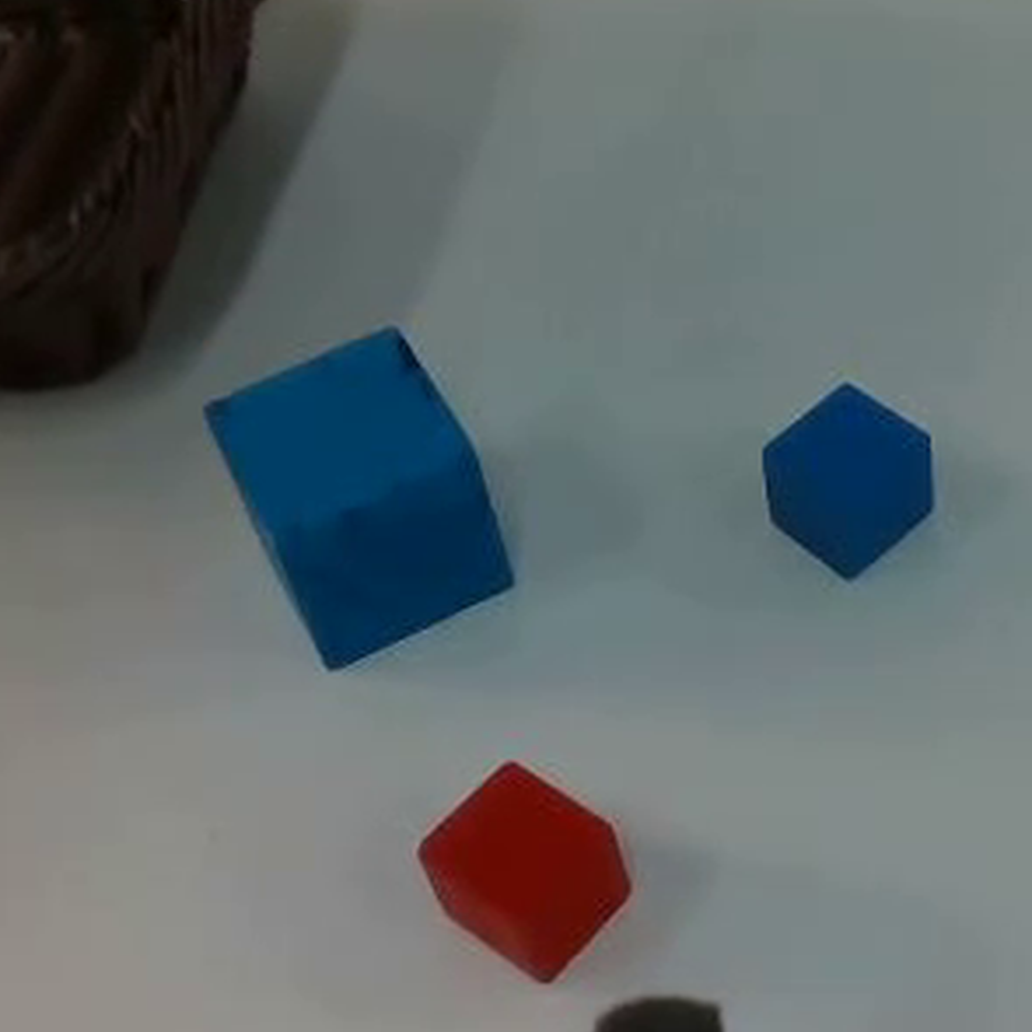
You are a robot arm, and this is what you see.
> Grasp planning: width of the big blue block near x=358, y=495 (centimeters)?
~4.9 centimetres
